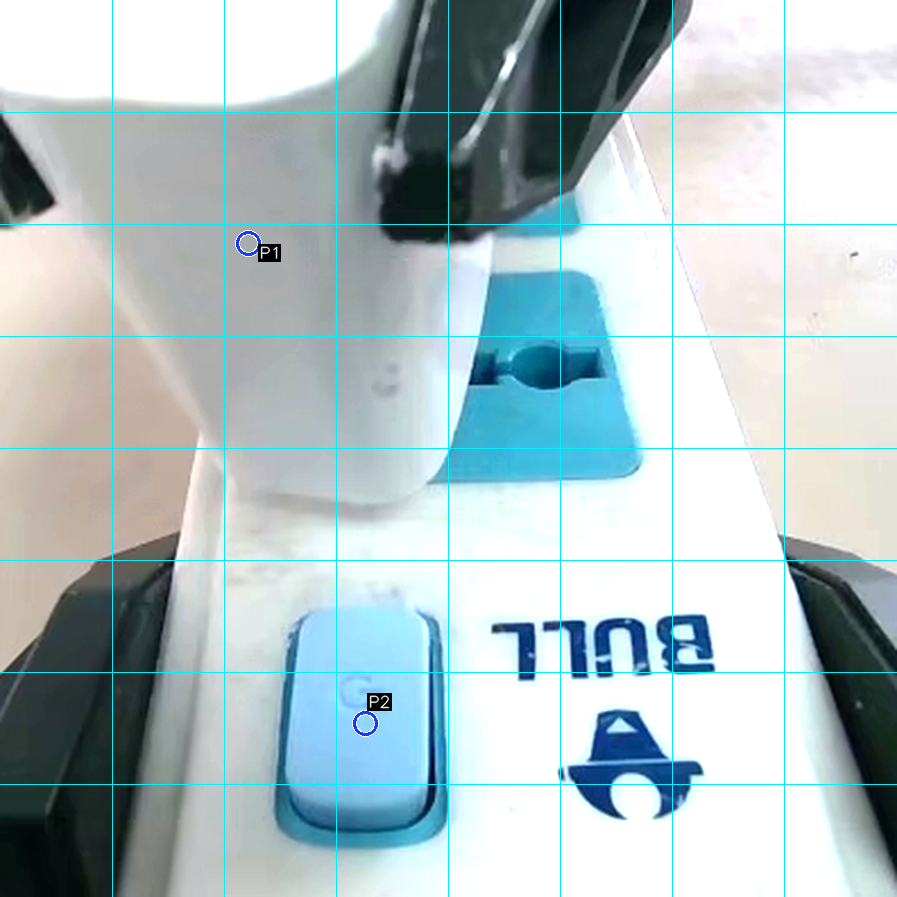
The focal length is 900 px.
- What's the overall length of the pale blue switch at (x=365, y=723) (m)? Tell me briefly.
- I make the pale blue switch at (x=365, y=723) about 0.019 meters.
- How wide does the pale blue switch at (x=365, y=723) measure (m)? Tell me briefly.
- Around 0.012 meters across.
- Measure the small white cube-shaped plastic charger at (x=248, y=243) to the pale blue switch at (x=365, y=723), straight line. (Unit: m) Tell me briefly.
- Looks like 0.039 meters.
